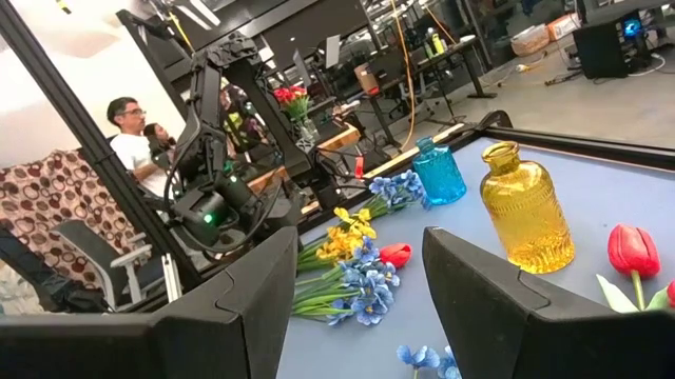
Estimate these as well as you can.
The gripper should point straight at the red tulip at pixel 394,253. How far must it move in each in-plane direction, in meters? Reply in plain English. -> 0.07 m to the right and 0.19 m down to line up with the red tulip at pixel 394,253.
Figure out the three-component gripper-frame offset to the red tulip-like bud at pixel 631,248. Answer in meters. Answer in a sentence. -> Move 0.23 m to the right, 0.09 m down and 0.15 m forward.
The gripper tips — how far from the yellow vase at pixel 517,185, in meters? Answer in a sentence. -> It's 0.26 m.
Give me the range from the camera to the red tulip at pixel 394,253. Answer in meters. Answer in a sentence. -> Its depth is about 0.45 m.
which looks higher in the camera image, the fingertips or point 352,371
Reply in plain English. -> The fingertips are higher in the camera image.
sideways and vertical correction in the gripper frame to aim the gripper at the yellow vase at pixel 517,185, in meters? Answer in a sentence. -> In the end effector's frame, pointing the fingers straight at the yellow vase at pixel 517,185 calls for a shift of 0.15 m to the right and 0.05 m down.
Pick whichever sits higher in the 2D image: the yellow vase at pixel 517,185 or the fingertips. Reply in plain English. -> In the 2D image, the yellow vase at pixel 517,185 appears higher than the fingertips.
